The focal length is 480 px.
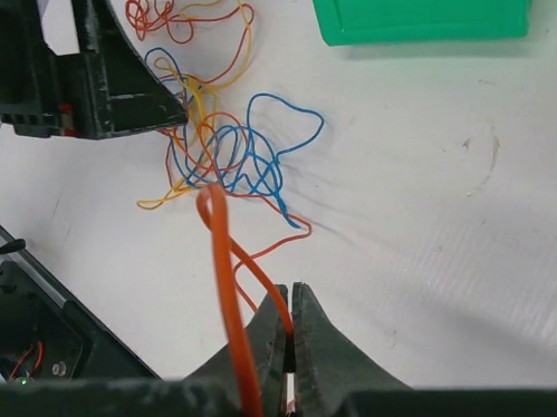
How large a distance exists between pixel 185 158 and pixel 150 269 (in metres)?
0.097

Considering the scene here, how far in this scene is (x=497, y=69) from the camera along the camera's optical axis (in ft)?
0.872

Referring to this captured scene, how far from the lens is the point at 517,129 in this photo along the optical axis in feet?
0.827

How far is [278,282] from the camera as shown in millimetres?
322

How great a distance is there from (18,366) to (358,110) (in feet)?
1.347

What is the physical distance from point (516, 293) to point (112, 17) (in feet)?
0.911

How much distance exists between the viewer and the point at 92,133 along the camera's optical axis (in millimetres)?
298

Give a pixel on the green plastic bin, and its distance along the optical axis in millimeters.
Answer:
[424, 13], 259 millimeters

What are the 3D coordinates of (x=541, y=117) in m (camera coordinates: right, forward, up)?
(0.136, 0.246, 0.047)

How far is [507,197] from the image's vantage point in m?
0.247

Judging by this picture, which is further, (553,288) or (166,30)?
(166,30)

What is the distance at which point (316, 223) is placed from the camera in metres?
0.315

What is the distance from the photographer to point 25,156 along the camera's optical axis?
57.3 centimetres

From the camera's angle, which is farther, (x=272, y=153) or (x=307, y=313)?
(x=272, y=153)

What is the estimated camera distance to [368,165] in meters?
0.301

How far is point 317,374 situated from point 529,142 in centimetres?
22.0

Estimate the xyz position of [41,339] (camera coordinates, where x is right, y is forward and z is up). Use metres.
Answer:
(-0.234, 0.468, -0.129)
